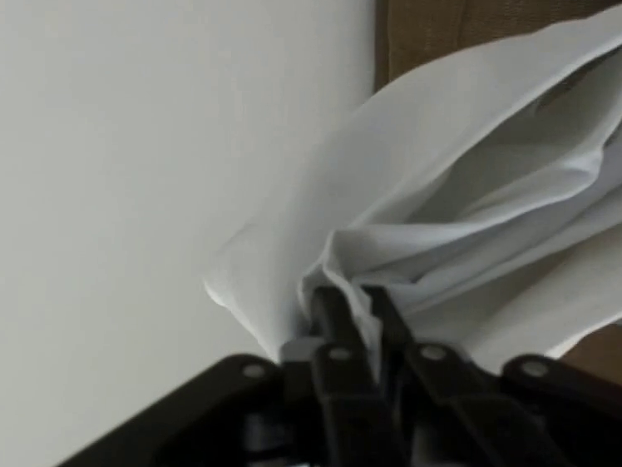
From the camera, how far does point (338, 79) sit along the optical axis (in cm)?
86.5

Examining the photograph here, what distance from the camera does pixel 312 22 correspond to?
2.665ft

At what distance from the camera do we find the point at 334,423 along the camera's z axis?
97 mm

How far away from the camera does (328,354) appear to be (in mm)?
127

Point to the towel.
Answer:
(407, 141)

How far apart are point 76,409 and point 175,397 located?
2.338ft

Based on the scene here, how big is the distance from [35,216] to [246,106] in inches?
11.65

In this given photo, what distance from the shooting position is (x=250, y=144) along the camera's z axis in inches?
31.48

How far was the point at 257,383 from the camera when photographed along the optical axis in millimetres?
114

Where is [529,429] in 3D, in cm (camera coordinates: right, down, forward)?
(3.4, 3.1, 9.9)

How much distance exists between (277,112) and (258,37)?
98 millimetres

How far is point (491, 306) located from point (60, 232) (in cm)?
58.4

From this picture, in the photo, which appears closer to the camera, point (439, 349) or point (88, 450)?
point (88, 450)

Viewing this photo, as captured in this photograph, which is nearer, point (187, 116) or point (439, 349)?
point (439, 349)

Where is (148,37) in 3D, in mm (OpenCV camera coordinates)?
(-182, -220, 675)

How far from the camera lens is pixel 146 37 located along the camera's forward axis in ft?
2.210

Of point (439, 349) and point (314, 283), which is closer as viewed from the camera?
point (439, 349)

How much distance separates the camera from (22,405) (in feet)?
2.259
